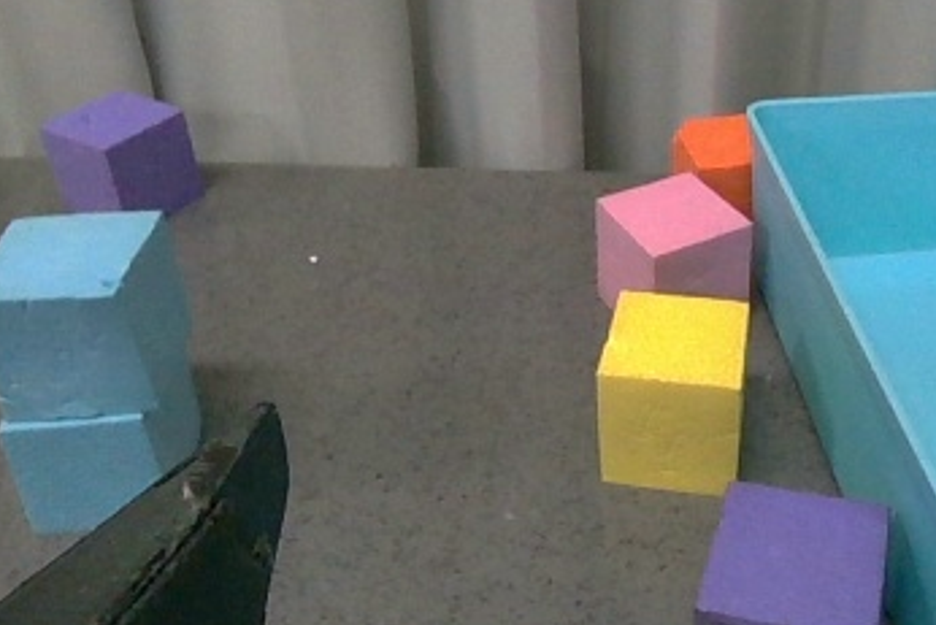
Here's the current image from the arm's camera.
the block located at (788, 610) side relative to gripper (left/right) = right
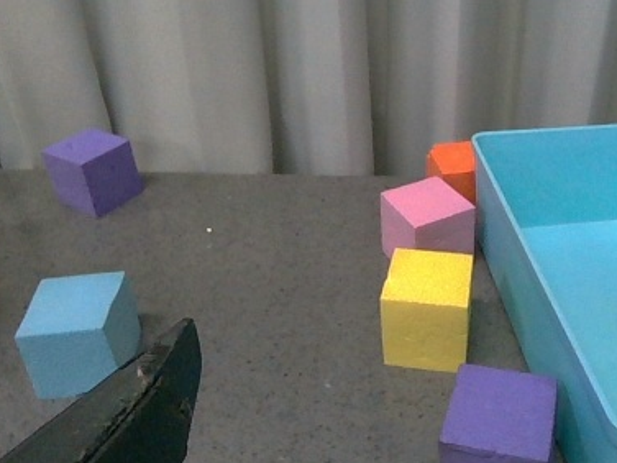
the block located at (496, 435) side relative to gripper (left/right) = right
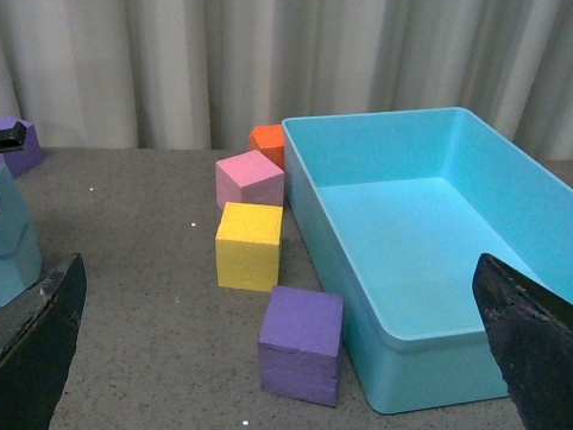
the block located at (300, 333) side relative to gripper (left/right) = right
